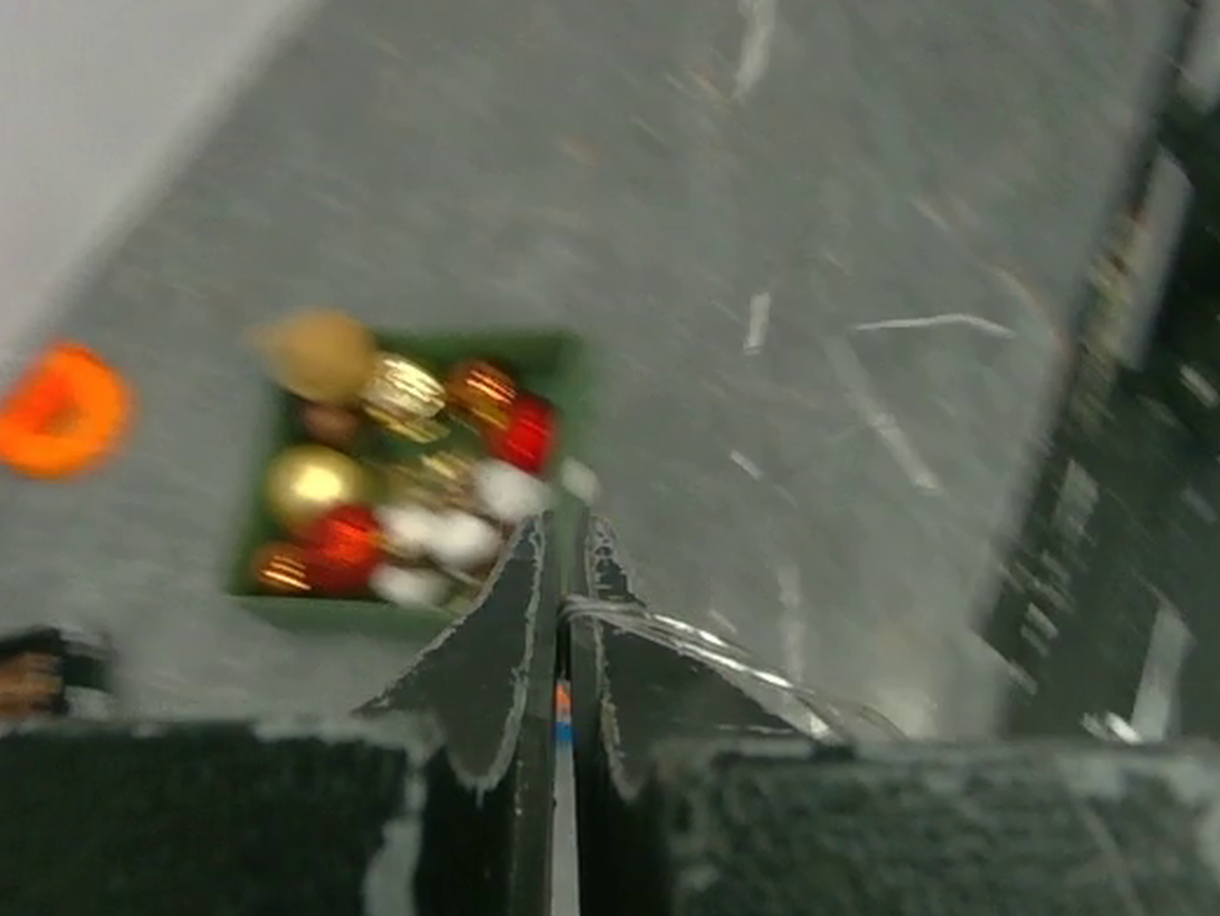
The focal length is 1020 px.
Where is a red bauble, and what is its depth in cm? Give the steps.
Location: (347, 538)
Edge pixels: (342, 508), (342, 592)
Apparent size = 592 - 508 = 84 px
True size ≈ 4.7 cm
Depth = focal length · true size / apparent size = 1020 · 4.7 / 84 = 57.1 cm
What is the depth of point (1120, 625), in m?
0.53
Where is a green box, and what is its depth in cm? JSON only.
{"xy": [538, 356], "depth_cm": 64.2}
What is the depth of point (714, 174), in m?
0.73
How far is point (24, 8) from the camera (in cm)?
70.7
